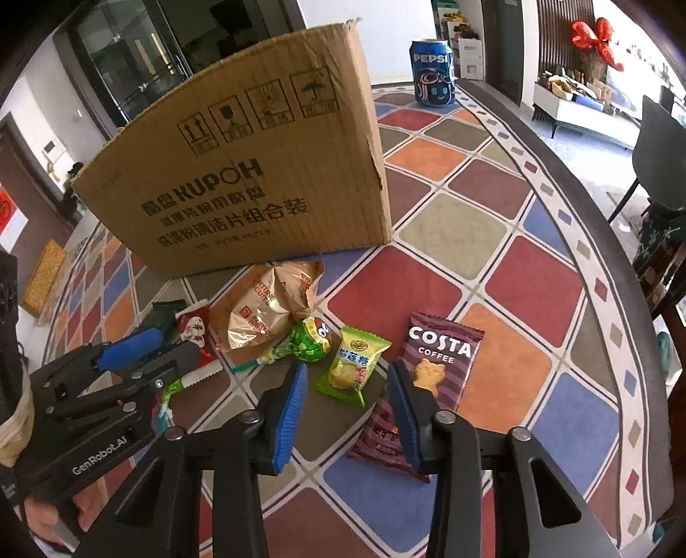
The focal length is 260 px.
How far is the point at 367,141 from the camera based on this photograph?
0.373 feet

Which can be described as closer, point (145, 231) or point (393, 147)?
point (145, 231)

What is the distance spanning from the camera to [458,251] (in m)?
0.18

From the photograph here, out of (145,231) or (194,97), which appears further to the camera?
(145,231)

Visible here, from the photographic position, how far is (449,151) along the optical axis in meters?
0.24

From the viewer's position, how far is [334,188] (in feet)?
0.46

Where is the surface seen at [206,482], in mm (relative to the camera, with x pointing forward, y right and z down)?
(128, -96, 128)

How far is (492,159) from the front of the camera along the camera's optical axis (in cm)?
22.0

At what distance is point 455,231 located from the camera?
0.605ft

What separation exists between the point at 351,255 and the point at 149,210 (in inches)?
6.14

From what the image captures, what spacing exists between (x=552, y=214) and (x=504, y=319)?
0.399 feet

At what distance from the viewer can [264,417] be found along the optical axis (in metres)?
0.07

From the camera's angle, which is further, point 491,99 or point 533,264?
point 491,99

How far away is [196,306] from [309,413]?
0.12 meters

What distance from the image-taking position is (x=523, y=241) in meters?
0.17

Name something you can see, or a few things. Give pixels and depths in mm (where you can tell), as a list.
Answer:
- yellow-green candy [352, 369]: 136 mm
- brown KUPOH cardboard box [249, 180]: 132 mm
- maroon packet [382, 438]: 119 mm
- Pepsi can [433, 73]
- Costa Coffee packet [442, 356]: 135 mm
- tan biscuit bag [266, 309]: 147 mm

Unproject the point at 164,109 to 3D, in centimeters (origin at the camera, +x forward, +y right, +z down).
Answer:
(8.3, -9.1, -9.2)

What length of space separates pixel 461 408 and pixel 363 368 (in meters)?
0.06
